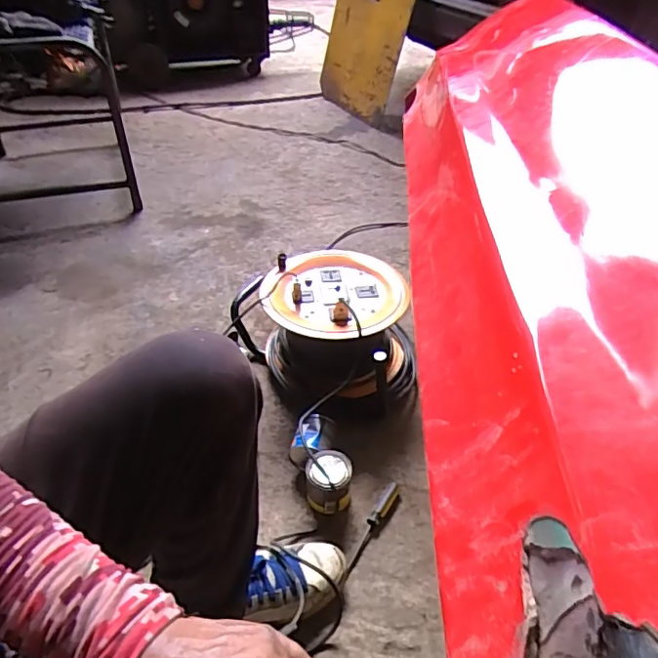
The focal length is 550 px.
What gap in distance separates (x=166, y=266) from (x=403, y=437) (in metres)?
0.834

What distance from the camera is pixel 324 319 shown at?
103.3 centimetres

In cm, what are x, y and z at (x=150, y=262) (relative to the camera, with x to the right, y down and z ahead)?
(-49.5, -18.6, 151.6)

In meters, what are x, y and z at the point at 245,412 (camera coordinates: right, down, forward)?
(-0.073, 0.073, 0.477)

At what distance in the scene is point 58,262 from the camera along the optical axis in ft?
4.982

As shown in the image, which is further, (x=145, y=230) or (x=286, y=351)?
(x=145, y=230)

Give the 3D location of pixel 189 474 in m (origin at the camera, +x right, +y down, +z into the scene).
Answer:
(-0.119, 0.125, 0.467)

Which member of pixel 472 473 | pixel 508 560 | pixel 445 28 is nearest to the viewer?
pixel 508 560

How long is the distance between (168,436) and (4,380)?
2.861ft

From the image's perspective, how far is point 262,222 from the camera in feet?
5.622

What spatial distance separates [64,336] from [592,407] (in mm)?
1250

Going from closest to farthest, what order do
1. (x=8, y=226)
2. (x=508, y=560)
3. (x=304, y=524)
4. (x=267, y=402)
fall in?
(x=508, y=560)
(x=304, y=524)
(x=267, y=402)
(x=8, y=226)

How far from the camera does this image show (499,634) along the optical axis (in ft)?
0.900

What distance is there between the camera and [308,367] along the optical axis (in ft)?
3.574

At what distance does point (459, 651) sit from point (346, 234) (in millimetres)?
1417

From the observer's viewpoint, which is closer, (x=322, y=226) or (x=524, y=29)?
(x=524, y=29)

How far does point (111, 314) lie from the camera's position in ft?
4.477

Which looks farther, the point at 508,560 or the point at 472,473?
the point at 472,473

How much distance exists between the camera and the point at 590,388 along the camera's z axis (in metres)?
0.298

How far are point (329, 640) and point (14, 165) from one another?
210.5 cm

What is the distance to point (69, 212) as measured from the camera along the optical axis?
177.4 centimetres

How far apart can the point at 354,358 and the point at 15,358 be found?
0.759 metres

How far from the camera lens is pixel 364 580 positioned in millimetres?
819
